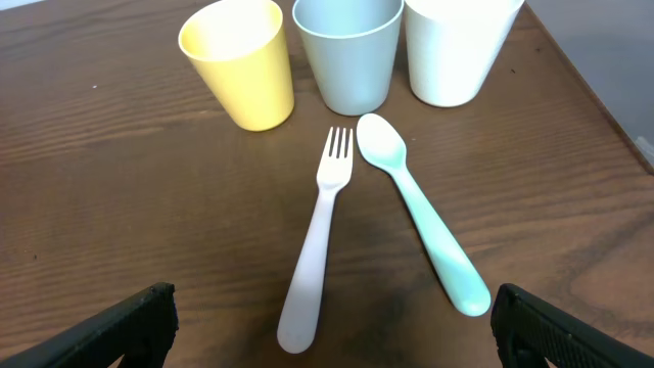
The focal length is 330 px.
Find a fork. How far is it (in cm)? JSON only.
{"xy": [298, 320], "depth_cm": 19.5}
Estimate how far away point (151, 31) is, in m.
0.405
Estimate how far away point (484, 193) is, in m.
0.228
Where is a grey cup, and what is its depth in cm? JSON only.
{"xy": [348, 27], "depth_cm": 27.4}
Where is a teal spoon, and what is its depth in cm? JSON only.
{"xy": [382, 146], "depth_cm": 25.3}
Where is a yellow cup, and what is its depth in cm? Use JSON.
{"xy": [232, 40], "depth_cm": 26.8}
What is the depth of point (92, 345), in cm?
6.6
